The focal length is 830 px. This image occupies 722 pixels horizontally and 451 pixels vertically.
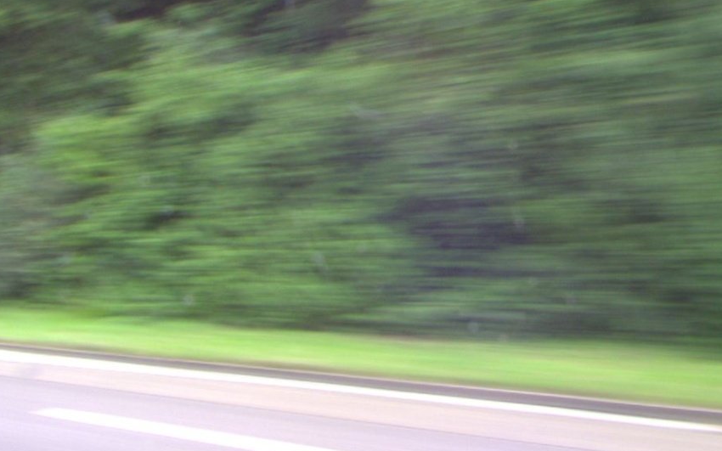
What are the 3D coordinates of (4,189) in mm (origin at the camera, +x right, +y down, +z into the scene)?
(-7954, -756, 19768)

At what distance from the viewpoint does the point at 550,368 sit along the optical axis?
9.14m

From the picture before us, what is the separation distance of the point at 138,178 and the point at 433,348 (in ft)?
25.2

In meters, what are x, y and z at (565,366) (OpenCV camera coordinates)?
(2.35, 1.55, 9.32)

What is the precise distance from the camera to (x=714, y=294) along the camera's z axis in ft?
31.2

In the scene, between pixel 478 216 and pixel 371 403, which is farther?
pixel 478 216

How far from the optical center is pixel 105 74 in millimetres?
22660

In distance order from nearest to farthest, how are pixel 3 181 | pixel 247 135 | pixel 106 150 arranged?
pixel 247 135 → pixel 106 150 → pixel 3 181

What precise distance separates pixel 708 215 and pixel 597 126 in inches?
94.3

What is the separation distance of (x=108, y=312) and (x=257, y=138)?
4.33 m

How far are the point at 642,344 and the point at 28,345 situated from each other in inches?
380

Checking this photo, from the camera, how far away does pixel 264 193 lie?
1466 cm

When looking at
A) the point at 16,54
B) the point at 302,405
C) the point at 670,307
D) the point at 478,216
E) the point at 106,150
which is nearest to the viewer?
the point at 302,405

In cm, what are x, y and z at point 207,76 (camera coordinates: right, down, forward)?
(-297, -282, 1690)

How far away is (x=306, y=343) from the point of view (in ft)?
39.7

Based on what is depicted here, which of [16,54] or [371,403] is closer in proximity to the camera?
[371,403]

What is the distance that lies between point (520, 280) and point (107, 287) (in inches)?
364

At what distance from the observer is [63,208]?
18.3 m

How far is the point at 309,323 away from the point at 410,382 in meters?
4.45

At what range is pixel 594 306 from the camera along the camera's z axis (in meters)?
11.0

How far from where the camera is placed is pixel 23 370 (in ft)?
37.4

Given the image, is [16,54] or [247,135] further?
[16,54]

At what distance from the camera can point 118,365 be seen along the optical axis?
464 inches
